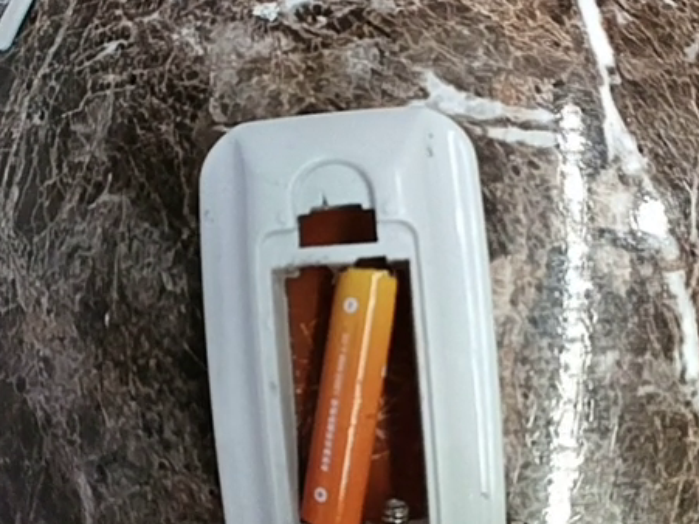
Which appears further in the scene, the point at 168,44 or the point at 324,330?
the point at 168,44

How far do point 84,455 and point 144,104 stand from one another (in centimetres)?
7.8

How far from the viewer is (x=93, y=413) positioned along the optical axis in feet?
0.330

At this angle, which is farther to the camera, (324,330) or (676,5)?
(676,5)

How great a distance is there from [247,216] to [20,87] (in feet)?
0.268

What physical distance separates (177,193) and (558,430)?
0.300 ft

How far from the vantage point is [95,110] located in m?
0.111

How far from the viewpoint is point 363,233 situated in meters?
0.084

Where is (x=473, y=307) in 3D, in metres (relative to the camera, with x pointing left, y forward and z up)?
(-0.020, 0.082, -0.007)

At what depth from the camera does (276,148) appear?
87mm

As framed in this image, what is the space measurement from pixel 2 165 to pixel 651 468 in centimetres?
16.4

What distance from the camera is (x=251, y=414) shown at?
8.1cm

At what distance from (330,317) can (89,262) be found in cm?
5.8

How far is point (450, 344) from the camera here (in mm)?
81

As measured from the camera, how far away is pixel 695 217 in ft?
0.332

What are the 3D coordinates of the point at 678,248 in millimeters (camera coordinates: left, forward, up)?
(-71, 100, 3)

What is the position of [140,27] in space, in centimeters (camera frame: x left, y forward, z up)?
(5.1, 11.4, 5.7)

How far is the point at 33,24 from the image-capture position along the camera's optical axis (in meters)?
0.116

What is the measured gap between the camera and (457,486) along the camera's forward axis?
0.077 metres

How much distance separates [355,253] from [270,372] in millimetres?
23

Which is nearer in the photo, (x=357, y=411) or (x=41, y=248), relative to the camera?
(x=357, y=411)
